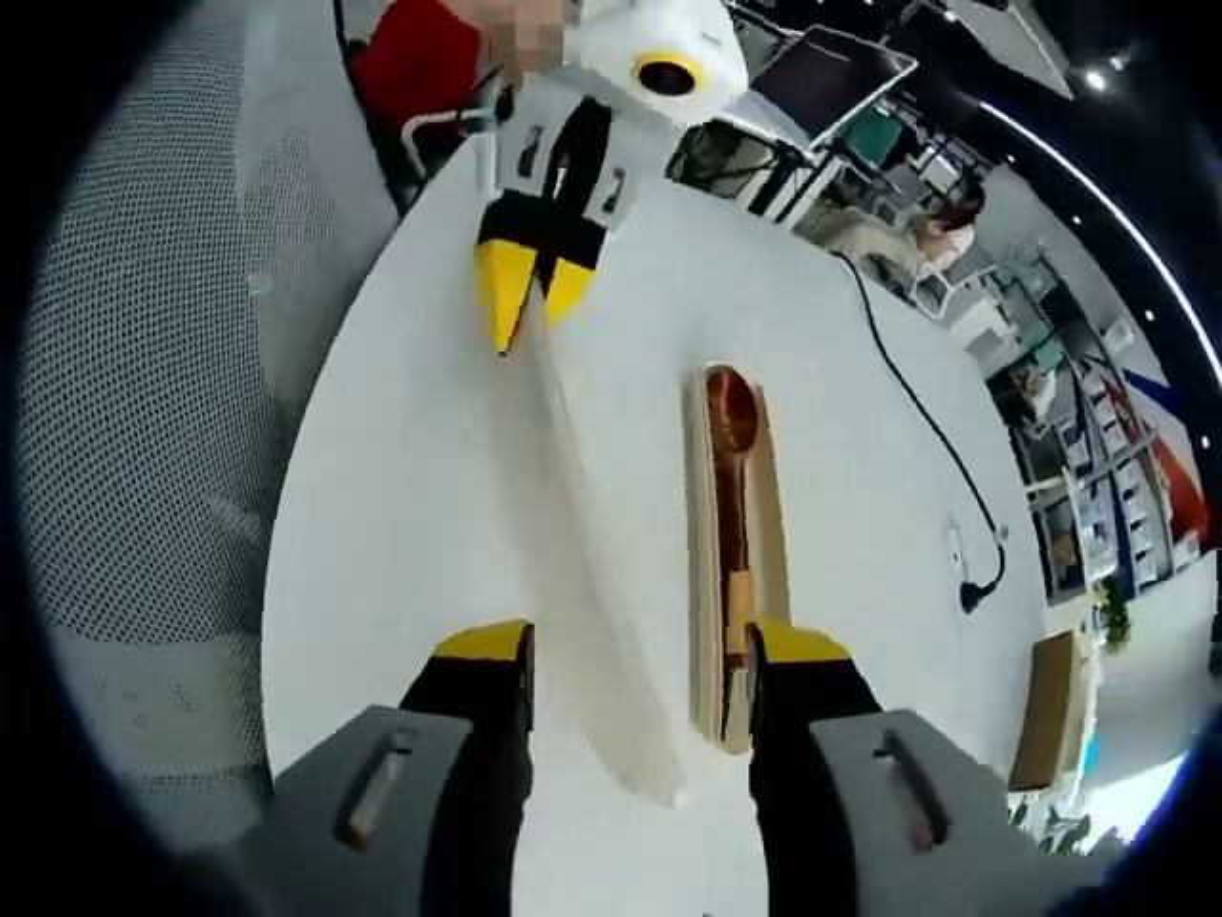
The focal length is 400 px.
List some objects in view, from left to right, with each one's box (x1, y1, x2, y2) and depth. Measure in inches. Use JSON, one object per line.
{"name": "beige rectangular tray", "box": [684, 367, 790, 755], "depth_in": 9.2}
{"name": "wooden spoon", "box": [706, 365, 760, 737], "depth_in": 10.0}

